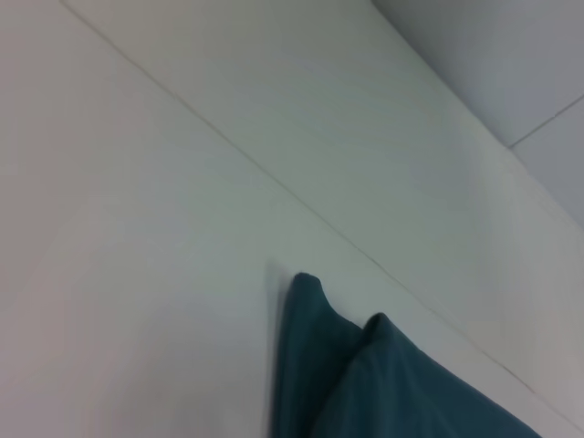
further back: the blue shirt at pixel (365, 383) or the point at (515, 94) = the point at (515, 94)
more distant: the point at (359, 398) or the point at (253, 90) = the point at (253, 90)
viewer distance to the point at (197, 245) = 26 cm
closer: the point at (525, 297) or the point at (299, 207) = the point at (299, 207)
